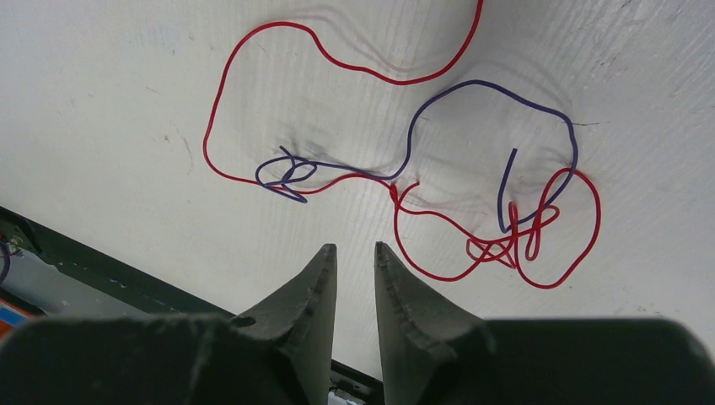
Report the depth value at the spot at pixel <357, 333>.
0.348 metres.
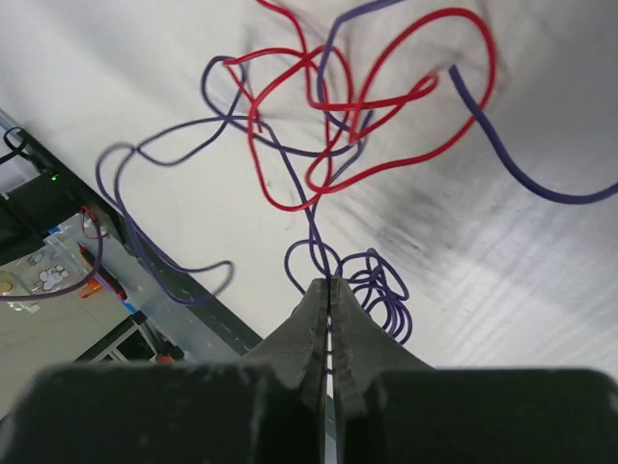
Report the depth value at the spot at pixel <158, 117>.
0.256 metres.
